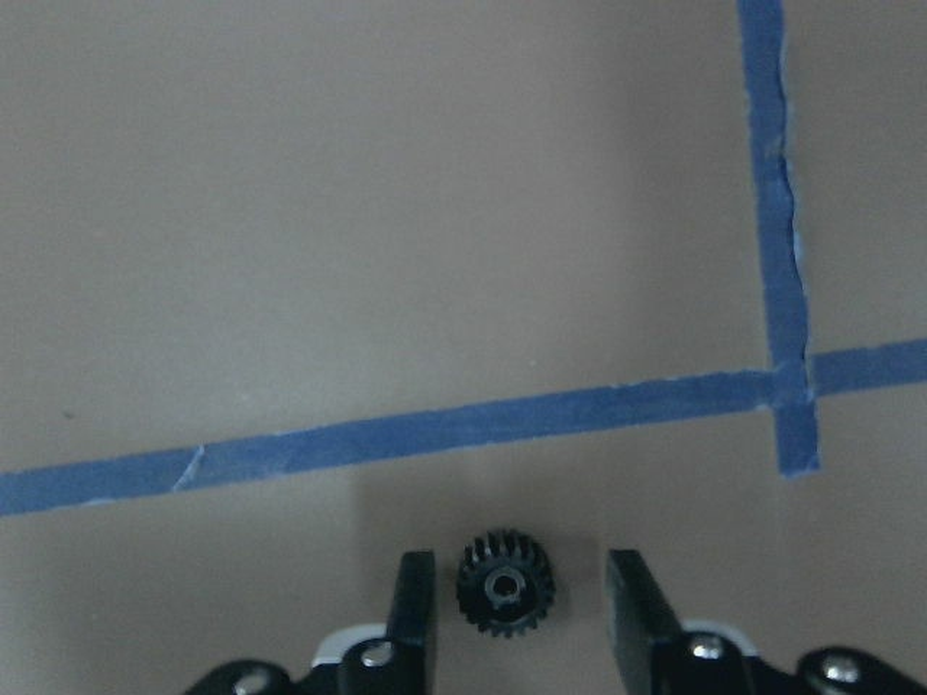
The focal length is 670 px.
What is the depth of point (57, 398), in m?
0.152
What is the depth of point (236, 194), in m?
0.148
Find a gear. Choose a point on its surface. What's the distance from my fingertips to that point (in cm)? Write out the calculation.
Where the fingertips would meet: pixel (519, 590), depth ≈ 16.0 cm
Gear: pixel (507, 590), depth ≈ 15.4 cm
Forward = object depth − fingertip depth = 15.4 − 16.0 = -0.6 cm
Right of the fingertips ≈ -0.3 cm
Down from the fingertips ≈ -0.2 cm
Straight-line distance = √(forward² + right² + down²) = √((-0.6)² + (-0.3)² + (-0.2)²) = 0.7 cm
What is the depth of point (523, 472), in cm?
15.6
